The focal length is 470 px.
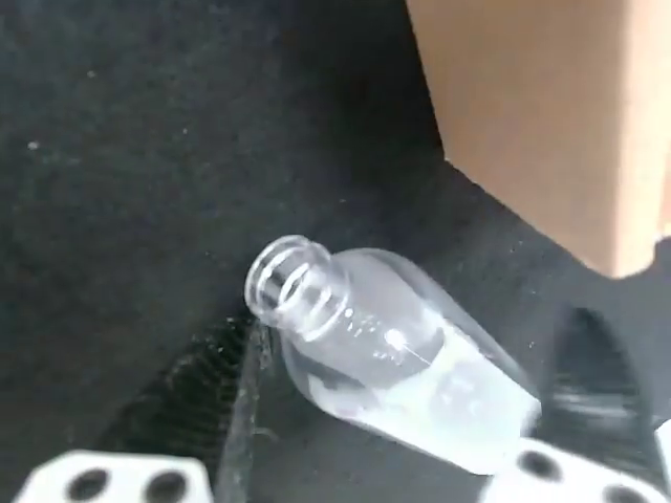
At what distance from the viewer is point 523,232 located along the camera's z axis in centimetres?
14.7

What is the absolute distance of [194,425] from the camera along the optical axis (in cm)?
8.8

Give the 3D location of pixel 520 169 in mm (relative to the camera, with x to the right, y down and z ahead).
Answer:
(34, -16, 91)

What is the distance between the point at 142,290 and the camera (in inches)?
4.22

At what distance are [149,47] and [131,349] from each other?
0.226 feet

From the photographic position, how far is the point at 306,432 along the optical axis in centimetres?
16.7

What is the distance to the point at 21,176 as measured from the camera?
88mm

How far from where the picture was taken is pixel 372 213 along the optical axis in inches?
4.70

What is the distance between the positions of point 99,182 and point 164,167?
13 millimetres

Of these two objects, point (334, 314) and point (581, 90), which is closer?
point (581, 90)

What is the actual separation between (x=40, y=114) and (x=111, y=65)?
1.5 cm

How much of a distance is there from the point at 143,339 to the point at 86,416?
2.7 cm

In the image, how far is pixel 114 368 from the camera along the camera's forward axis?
11.5cm

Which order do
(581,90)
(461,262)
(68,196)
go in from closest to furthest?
(581,90) < (68,196) < (461,262)

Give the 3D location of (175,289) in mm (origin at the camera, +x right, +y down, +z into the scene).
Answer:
(-39, 9, 110)

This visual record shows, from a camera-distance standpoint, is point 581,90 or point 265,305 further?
point 265,305

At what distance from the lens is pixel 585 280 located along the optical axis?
0.570 ft
